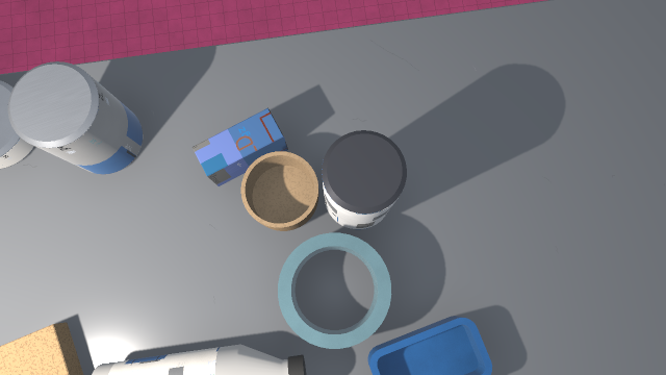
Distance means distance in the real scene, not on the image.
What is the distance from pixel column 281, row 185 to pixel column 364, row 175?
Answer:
14.0 cm.
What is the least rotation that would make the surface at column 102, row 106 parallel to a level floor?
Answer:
89 degrees.
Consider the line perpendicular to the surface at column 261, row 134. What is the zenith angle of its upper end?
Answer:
0 degrees.
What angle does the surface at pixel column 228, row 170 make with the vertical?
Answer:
1 degree.
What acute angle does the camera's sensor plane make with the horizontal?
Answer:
11 degrees.
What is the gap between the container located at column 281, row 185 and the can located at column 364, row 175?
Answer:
0.5 cm.
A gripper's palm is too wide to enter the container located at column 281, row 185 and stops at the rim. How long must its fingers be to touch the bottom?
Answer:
3.7 cm.
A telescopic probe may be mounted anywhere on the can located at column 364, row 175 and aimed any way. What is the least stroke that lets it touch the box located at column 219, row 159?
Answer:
5.1 cm.
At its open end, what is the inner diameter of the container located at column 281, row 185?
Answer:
6.4 cm.
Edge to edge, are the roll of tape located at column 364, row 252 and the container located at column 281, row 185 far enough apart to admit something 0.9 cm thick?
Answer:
Yes.
